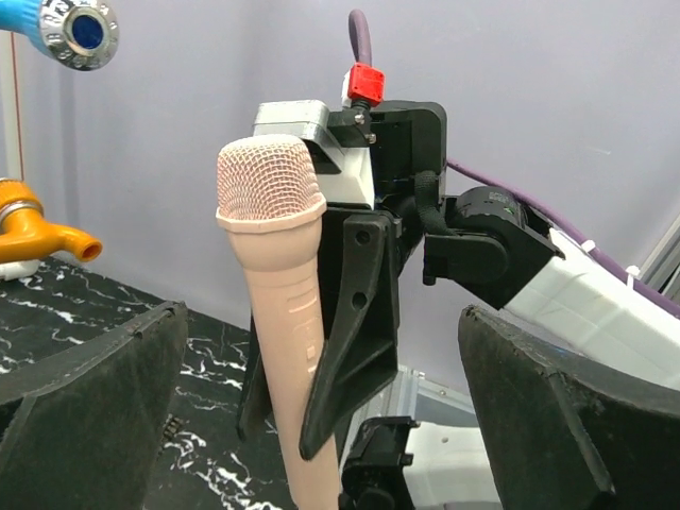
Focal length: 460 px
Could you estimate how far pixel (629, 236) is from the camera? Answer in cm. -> 59.3 cm
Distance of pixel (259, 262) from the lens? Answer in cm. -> 20.2 cm
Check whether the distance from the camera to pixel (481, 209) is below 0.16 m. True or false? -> false
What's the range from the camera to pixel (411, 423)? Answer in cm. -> 46.0 cm
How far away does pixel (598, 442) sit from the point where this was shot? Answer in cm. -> 7.5 cm
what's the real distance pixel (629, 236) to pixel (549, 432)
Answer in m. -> 0.603 m
